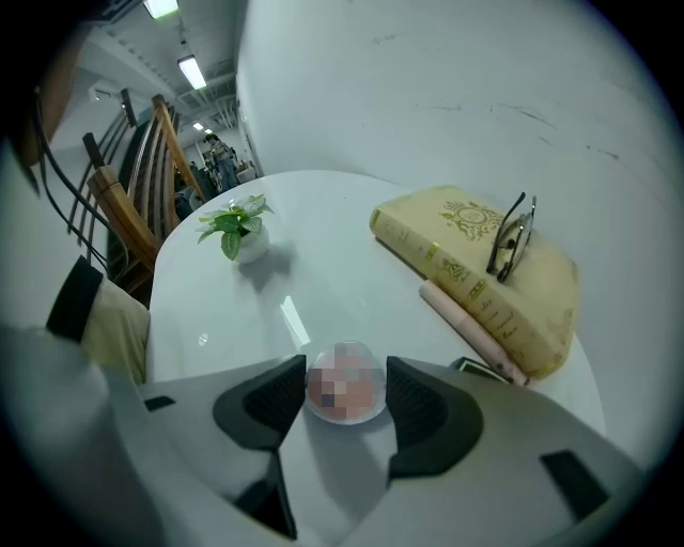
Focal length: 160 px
Question: Estimate how far the white oval tabletop at (321, 279) lies from the small round pale-rimmed makeup compact at (344, 394) in the physical scene. Measure in cm.
Answer: About 11.0 cm

Question: Distance to the white oval tabletop at (321, 279) exceeds distance to the small round pale-rimmed makeup compact at (344, 394) by how much (cm)?
Answer: About 7.9 cm

Question: Which object lies further away from the lens, the point at (210, 228) or the point at (433, 345)?
Answer: The point at (210, 228)

Question: Is the point at (399, 255) further away from the camera than the point at (222, 185)? Write 1 for yes and 0 for no.
Answer: 0

Question: Compare the depth of the point at (410, 231) and the point at (333, 423). Which is farther?
Answer: The point at (410, 231)

